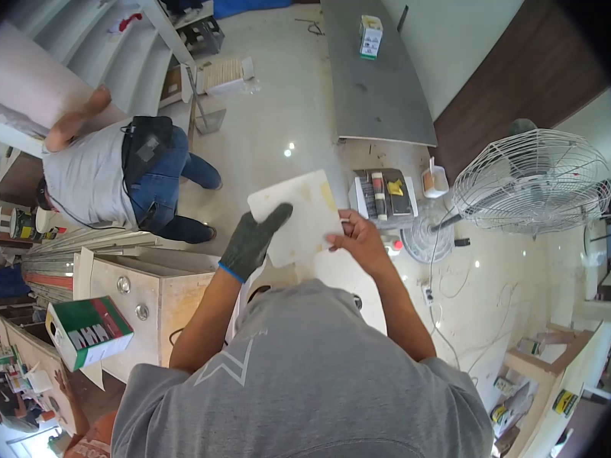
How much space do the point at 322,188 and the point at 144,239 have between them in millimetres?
1599

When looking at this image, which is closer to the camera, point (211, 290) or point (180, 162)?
point (211, 290)

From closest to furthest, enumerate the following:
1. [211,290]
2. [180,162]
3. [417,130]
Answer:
[211,290]
[180,162]
[417,130]

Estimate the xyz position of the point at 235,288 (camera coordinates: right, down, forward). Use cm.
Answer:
(-11.1, 9.4, 35.4)

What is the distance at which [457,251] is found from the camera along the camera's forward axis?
1.302m

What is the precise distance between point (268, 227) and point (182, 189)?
129.3 cm

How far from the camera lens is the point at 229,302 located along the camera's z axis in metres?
0.351

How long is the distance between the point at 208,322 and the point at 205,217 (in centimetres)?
120.6

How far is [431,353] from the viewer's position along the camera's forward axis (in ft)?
1.149

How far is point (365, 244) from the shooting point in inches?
15.22

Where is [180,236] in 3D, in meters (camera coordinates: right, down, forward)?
(-0.675, 0.034, 1.142)

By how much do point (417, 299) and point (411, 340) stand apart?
111.0 cm

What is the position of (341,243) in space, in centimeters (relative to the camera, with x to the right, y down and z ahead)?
(6.0, 2.3, 39.2)

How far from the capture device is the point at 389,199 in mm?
1114

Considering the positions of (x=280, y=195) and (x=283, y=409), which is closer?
(x=283, y=409)

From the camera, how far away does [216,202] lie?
4.647ft

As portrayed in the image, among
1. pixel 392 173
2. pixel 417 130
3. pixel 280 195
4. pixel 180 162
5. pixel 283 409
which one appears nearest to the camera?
pixel 283 409

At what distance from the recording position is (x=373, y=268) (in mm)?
386

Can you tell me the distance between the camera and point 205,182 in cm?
131.4

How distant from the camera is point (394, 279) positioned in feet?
1.237

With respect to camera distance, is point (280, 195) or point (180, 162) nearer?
point (280, 195)

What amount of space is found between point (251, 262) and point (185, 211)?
129.1cm

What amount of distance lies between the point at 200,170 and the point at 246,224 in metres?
1.078
